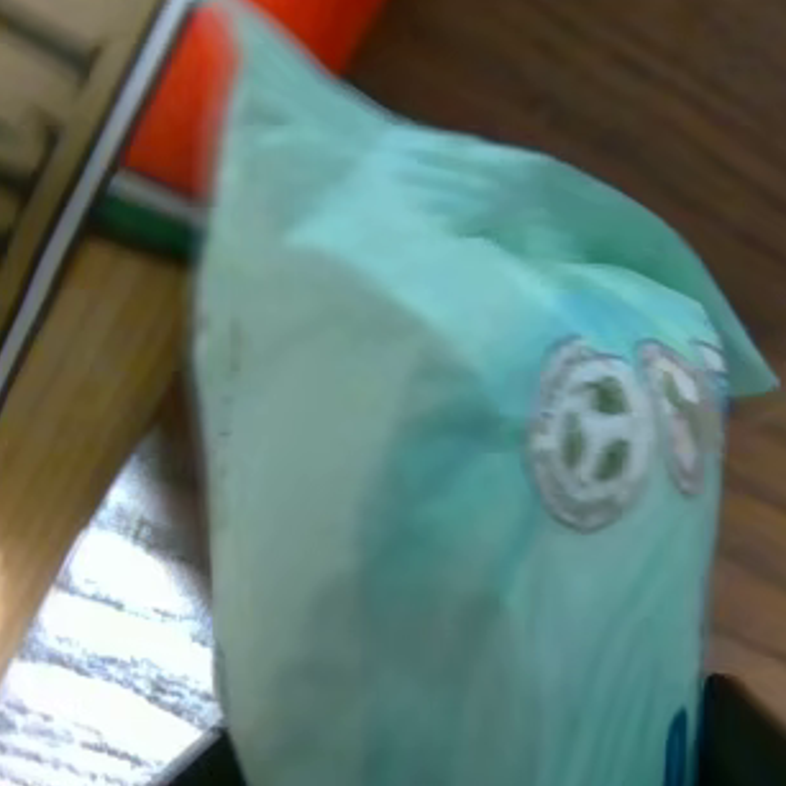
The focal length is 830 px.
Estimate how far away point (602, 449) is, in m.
0.07
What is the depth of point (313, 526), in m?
0.07
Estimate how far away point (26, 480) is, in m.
0.07
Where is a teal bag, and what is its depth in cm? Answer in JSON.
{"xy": [474, 349], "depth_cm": 6.3}
